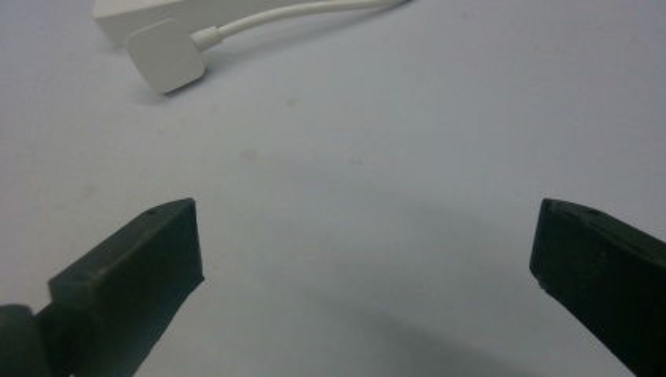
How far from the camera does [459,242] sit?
153mm

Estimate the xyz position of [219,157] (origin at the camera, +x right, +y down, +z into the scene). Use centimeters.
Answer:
(-6.2, -1.7, 18.8)

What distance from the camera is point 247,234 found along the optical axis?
0.16 metres

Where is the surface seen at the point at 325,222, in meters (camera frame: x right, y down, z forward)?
(-0.003, 0.016, 0.163)

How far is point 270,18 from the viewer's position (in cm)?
21.9

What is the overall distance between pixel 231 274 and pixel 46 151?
0.484ft

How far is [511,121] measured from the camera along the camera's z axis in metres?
0.18

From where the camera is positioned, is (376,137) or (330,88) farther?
(330,88)

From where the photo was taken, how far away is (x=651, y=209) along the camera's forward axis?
0.15m

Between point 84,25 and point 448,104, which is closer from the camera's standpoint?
point 448,104

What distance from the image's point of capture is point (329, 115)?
19.7 cm

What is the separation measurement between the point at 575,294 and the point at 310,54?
0.20m

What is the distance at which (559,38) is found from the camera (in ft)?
0.70

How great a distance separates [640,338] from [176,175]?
19.0 centimetres

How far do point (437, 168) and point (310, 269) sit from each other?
3.18 inches

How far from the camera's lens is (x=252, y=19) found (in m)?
0.22

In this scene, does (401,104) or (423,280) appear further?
(401,104)

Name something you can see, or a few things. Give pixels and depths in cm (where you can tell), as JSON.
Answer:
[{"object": "cord", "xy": [299, 13]}, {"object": "plug", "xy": [165, 55], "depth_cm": 20.1}]
